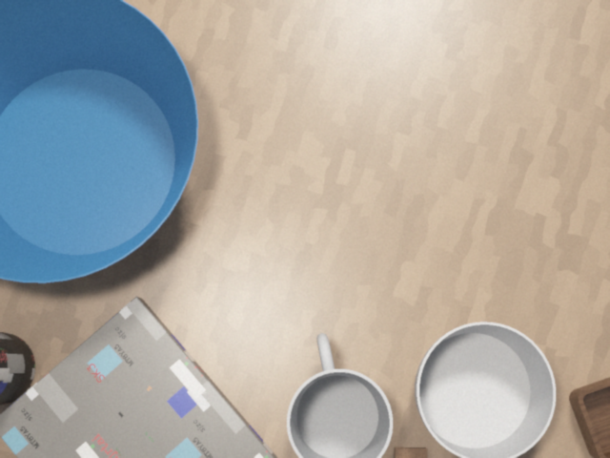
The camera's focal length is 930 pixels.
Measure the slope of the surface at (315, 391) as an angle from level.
0°
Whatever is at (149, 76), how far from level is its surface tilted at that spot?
71°
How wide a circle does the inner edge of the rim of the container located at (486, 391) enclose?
11.3 centimeters
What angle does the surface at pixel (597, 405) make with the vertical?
90°
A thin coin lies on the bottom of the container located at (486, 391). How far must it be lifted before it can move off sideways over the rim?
6.6 centimeters
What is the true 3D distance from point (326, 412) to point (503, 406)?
16.1 centimeters
